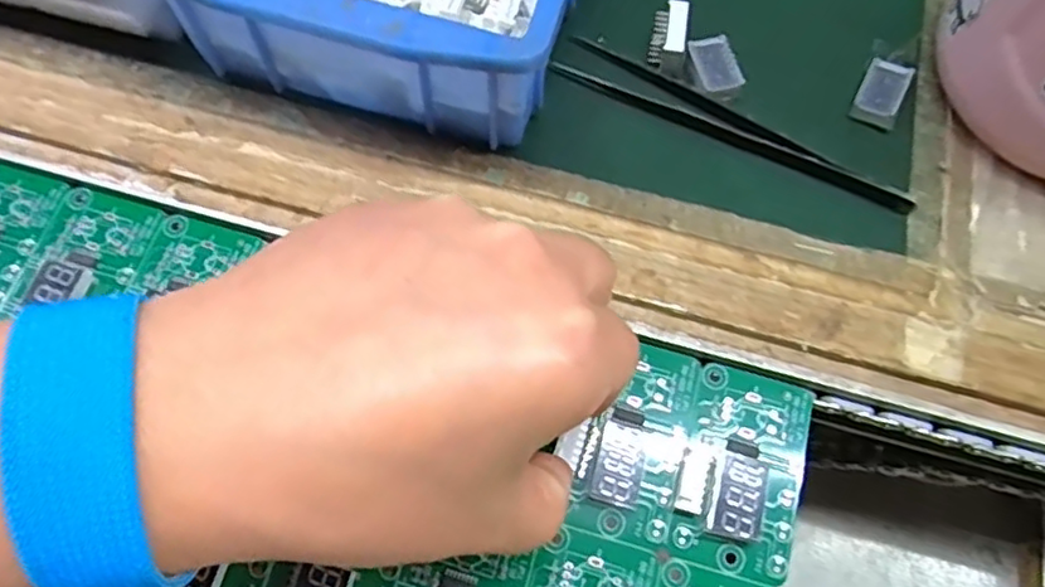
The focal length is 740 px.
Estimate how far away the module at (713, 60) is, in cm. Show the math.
Edges: (710, 37), (721, 93)
Real size parallel to the image plane: about 2.1 cm
Apparent size = sqrt((721 - 710)^2 + (93 - 37)^2) = 57 px
Distance from the camera = focal length * real size / apparent size = 740 * 2.1 / 57 = 27.3 cm
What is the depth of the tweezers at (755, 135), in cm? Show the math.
Edges: (555, 62), (912, 209)
Real size parallel to the image plane: about 13.8 cm
Apparent size = sqrt((912 - 555)^2 + (209 - 62)^2) = 386 px
Distance from the camera = focal length * real size / apparent size = 740 * 13.8 / 386 = 26.5 cm
